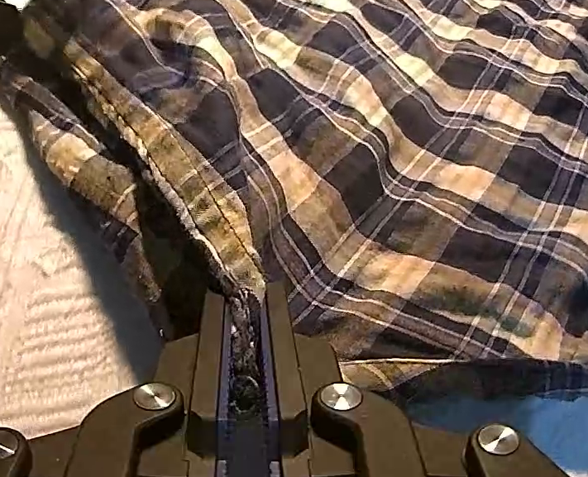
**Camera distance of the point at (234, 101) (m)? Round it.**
0.15 m.

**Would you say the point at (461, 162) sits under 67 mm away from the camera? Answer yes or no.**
No.

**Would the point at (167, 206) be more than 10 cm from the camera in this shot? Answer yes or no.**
Yes.

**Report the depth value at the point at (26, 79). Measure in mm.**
161 mm.

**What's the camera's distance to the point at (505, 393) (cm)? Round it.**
13 cm.

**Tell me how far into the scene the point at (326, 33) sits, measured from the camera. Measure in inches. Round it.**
8 in.

